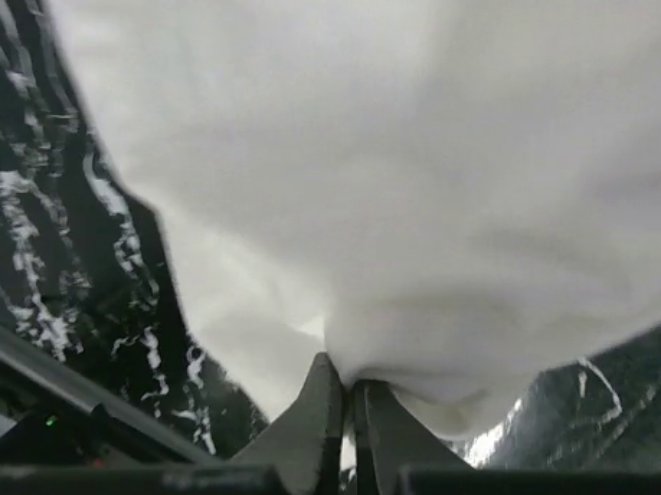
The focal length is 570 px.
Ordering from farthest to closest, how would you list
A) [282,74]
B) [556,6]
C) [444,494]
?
[282,74]
[556,6]
[444,494]

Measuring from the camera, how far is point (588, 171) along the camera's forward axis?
156 millimetres

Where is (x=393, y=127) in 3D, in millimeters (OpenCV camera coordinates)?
(20, -37, 179)

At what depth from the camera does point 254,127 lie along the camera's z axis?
0.206 m

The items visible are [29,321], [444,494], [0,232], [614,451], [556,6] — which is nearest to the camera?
[444,494]

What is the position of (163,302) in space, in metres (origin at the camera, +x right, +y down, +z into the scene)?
(-0.096, 0.032, 0.328)

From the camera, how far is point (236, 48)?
19.6 cm

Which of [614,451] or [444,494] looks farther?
[614,451]

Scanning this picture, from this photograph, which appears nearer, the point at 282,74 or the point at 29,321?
the point at 282,74

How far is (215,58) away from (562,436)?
205 mm

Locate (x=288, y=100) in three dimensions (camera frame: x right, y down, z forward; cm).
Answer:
(-1.4, -4.9, 19.3)

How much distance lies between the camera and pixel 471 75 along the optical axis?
6.43 inches

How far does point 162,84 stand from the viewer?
22.1 cm

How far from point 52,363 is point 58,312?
0.069 m

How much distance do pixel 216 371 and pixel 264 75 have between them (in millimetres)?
199

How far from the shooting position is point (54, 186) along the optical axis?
325 millimetres

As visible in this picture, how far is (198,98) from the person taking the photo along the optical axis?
0.215m

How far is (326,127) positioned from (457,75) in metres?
0.047

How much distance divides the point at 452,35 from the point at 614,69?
0.145ft

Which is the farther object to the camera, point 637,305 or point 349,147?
point 349,147

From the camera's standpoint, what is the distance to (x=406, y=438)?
85 millimetres

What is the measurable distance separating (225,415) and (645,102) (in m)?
0.295

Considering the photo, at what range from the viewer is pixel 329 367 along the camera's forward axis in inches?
4.96
